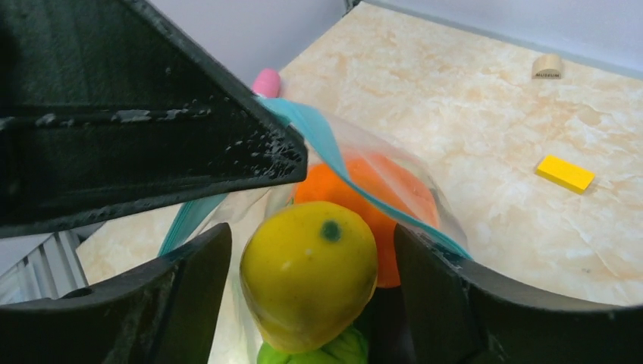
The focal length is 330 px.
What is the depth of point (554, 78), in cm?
44.3
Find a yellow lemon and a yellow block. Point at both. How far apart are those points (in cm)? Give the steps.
Yellow lemon: pixel (308, 258), depth ≈ 11.8 cm
Yellow block: pixel (554, 170), depth ≈ 36.7 cm
Difference in the image plane ≈ 27.1 cm
Depth difference = 36.7 − 11.8 = 24.9 cm
Total distance = √(difference in the image plane² + depth difference²) = √(27.1² + 24.9²) = 36.8 cm
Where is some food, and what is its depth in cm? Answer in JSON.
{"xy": [322, 187], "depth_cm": 17.2}
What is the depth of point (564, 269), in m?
0.324
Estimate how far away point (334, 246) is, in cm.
12.1
